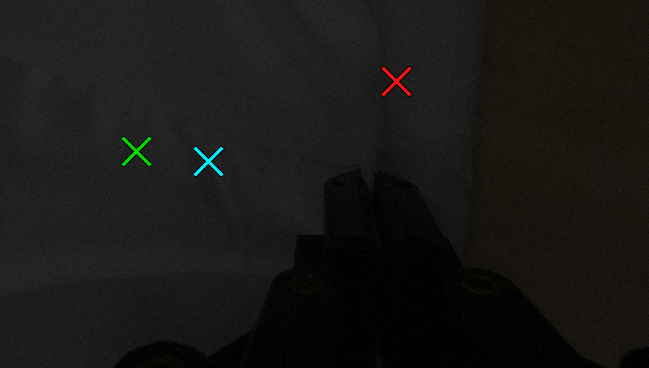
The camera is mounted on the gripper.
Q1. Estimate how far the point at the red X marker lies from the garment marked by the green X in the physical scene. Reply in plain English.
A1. They're about 3.1 in apart.

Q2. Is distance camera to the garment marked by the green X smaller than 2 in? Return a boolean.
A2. false

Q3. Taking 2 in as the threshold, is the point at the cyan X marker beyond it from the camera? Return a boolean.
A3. true

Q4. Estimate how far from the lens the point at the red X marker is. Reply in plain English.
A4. Maybe 5.3 in.

